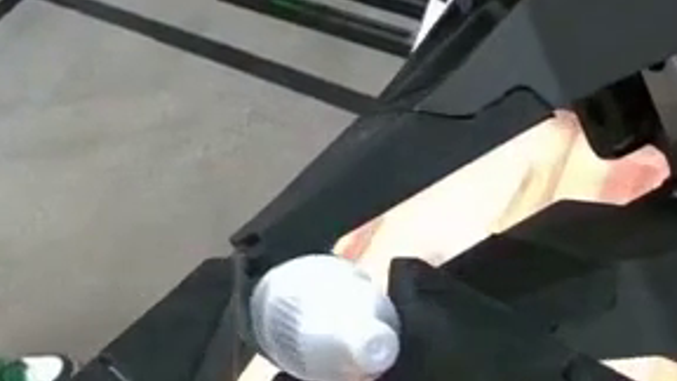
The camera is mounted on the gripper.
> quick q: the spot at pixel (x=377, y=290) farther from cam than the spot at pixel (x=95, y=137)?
no
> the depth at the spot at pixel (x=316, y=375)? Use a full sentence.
The scene depth at the spot at pixel (x=316, y=375) is 0.10 m.
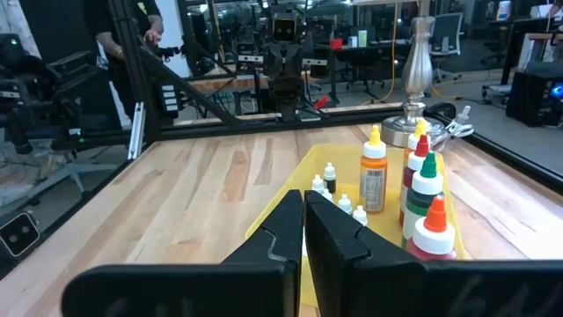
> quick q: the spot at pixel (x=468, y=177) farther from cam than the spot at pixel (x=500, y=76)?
no
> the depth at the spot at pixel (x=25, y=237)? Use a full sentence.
The scene depth at the spot at pixel (x=25, y=237) is 0.37 m.
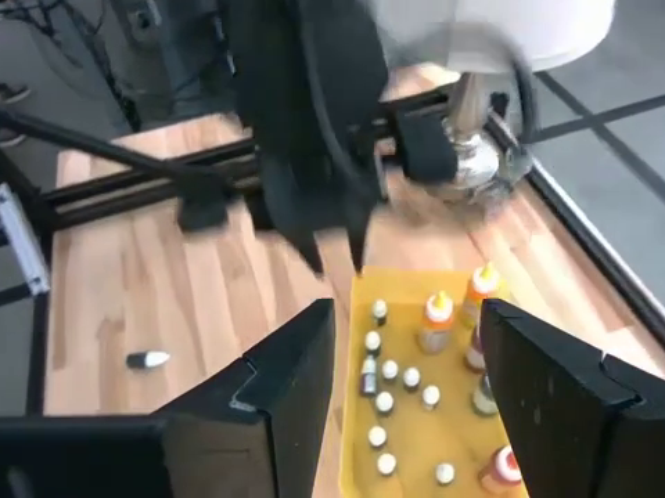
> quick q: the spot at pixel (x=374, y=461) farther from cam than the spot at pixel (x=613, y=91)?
no
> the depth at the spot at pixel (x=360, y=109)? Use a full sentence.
The scene depth at the spot at pixel (x=360, y=109) is 0.22 m.
